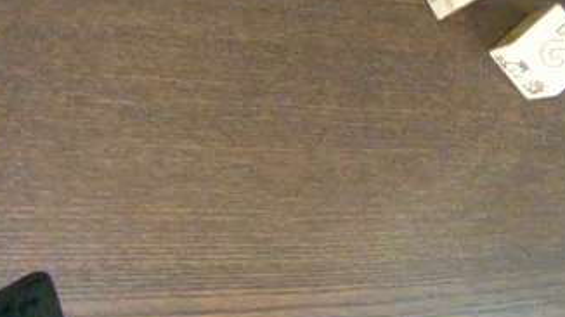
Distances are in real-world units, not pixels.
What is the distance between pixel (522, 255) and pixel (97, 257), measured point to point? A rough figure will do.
197 mm
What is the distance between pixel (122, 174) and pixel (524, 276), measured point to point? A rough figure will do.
195 mm
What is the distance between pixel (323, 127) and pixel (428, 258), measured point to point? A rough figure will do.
80 mm
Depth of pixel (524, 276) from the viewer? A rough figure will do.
268 mm
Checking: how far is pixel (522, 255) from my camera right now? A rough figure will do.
268 mm
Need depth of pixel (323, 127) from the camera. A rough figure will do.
263 mm
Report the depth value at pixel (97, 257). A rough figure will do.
263 mm
